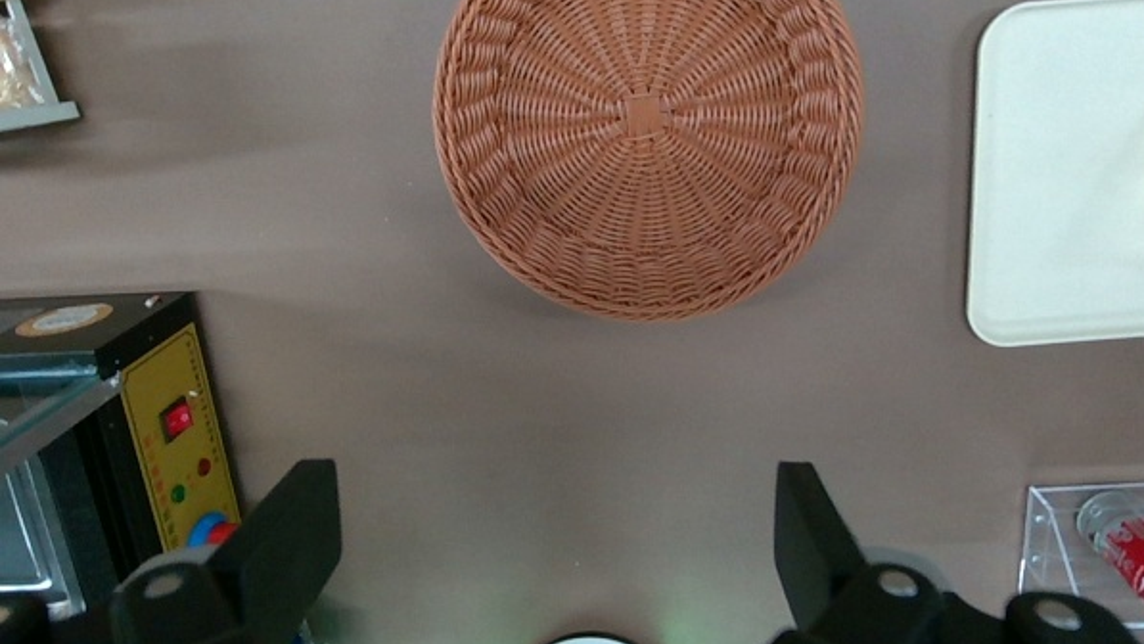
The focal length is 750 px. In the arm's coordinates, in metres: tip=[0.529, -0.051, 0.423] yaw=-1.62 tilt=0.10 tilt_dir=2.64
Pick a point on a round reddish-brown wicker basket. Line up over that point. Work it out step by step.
Round reddish-brown wicker basket: at (648, 81)
Spot straight below the gripper: (622, 166)
Offset right in the image ≈ 0.020 m
Offset up in the image ≈ 0.063 m
Image right, in the arm's axes = (cos(yaw), sin(yaw)) = (cos(-1.62), sin(-1.62)) = (-0.049, -0.999)
Image up, in the arm's axes = (-sin(yaw), cos(yaw)) = (0.999, -0.049)
Move = offset right × image right + offset up × image up = 0.020 × (-0.049, -0.999) + 0.063 × (0.999, -0.049) = (0.062, -0.023) m
Target = tip + move = (0.529, -0.051) + (0.062, -0.023) = (0.591, -0.074) m
Distance to move = √(0.062² + (-0.023)²) = 0.066 m
Lined up already (within 0.02 m)? 0.066 ≥ 0.02, so no
